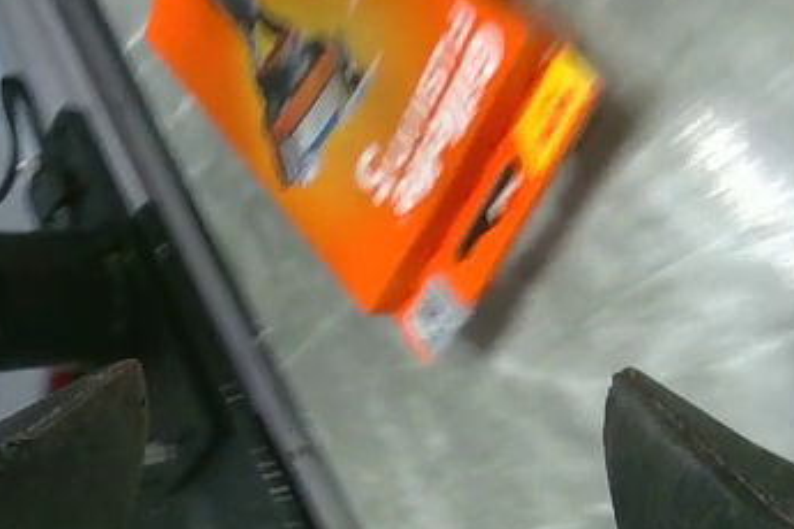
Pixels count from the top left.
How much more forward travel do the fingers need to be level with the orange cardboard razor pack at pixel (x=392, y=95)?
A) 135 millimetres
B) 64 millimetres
A
